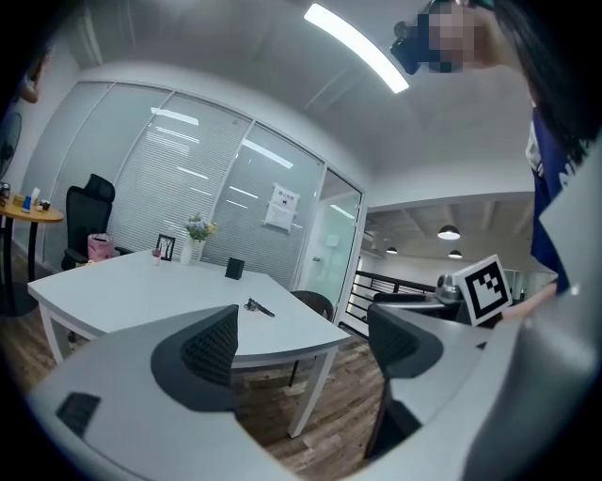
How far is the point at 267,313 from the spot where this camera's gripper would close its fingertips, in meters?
0.469

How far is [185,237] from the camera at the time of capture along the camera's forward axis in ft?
3.520

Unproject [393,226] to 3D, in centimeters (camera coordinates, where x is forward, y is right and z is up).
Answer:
(499.3, 353.3, 53.1)

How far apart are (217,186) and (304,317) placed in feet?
4.426

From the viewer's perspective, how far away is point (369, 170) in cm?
242.9

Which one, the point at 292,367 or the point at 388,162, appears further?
the point at 388,162

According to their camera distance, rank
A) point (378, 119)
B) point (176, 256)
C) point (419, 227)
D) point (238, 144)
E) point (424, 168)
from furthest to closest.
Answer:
point (419, 227) → point (378, 119) → point (424, 168) → point (238, 144) → point (176, 256)

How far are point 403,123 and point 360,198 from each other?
5.054ft

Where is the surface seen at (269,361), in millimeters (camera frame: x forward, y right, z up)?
(297, -87, -313)

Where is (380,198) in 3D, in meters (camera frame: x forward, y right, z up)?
(2.264, 1.357, 0.735)

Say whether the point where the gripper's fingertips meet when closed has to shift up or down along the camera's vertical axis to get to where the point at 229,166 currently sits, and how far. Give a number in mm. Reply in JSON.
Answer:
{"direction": "up", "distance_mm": 796}

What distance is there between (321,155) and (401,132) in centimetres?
162.6

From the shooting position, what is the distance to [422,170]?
5.550ft

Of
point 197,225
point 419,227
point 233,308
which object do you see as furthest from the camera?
point 419,227

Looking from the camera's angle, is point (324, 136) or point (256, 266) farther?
point (324, 136)

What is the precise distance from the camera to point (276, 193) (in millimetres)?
1528

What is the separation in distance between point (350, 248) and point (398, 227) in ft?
13.274

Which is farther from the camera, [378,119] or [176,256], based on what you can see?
[378,119]

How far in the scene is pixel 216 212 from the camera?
1.225 meters

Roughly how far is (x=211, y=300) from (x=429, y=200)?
8.309ft

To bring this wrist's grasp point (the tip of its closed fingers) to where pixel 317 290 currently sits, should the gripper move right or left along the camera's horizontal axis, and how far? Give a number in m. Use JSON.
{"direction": "right", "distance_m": 0.195}

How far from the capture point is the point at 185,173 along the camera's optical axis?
3.388 ft

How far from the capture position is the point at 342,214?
2146 millimetres

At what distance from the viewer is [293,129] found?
63.01 inches

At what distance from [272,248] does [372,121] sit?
265.2cm

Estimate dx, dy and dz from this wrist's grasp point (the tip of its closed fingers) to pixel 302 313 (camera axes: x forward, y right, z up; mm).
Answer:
(483, -11, -273)

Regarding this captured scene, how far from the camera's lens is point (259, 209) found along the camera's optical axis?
144.1cm
